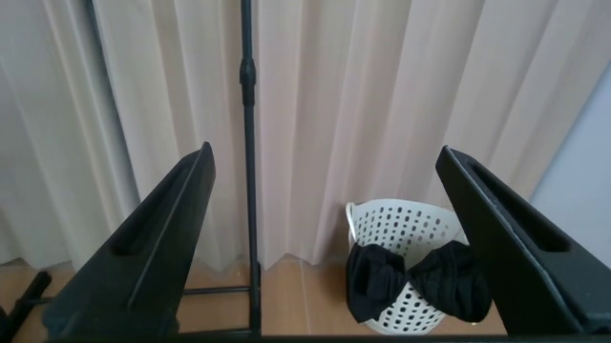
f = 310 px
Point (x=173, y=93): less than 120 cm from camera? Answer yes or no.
yes
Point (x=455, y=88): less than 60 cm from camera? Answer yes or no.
no
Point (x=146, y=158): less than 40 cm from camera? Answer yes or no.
no
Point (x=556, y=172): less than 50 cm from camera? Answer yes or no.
no
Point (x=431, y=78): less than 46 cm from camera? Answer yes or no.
no
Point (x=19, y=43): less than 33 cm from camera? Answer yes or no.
no
